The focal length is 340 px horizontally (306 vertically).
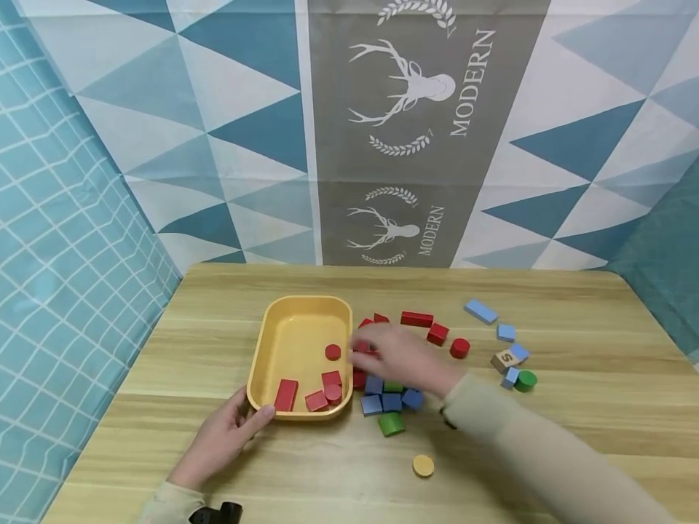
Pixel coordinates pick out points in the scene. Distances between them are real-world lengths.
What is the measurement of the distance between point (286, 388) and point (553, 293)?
1.955 feet

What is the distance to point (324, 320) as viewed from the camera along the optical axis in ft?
2.124

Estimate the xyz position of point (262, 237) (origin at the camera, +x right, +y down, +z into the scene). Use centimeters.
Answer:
(-19.1, -6.0, 73.2)

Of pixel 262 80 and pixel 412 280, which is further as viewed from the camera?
pixel 412 280

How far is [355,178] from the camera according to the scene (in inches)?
24.44

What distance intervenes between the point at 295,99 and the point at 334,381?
50.9cm

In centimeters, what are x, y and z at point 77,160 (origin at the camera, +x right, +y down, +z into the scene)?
(-42.2, -17.6, 50.8)

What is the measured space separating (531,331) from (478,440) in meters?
0.338

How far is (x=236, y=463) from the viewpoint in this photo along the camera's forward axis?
1.590 ft

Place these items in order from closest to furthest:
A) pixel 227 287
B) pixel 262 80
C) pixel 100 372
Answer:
pixel 262 80 < pixel 100 372 < pixel 227 287

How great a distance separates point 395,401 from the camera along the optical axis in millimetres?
550

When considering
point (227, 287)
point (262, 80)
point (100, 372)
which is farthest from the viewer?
point (227, 287)

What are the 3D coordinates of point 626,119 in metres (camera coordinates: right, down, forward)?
(0.414, -0.238, 0.522)

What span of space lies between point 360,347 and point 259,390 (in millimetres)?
208

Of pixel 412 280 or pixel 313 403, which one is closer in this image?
pixel 313 403

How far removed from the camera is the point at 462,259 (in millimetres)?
767

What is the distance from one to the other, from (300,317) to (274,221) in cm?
22.7

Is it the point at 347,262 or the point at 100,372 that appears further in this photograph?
the point at 347,262

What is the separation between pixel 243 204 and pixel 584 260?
0.747m

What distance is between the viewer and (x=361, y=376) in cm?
59.0

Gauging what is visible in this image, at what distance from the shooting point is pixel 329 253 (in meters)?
0.781

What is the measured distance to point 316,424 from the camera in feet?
1.770

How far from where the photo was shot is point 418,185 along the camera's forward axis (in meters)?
0.627
